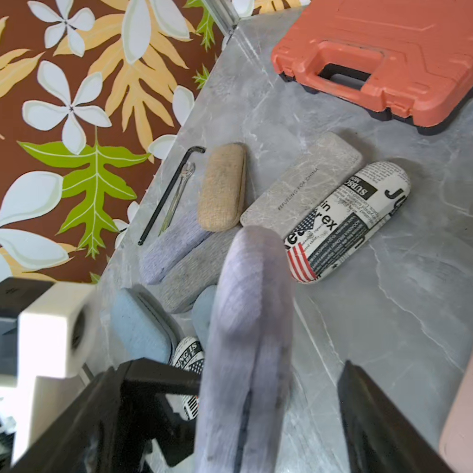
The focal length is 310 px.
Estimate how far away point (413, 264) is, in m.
0.314
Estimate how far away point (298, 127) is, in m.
0.469
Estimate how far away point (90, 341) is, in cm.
15.9
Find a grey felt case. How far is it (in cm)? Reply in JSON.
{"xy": [330, 159], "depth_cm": 37.8}
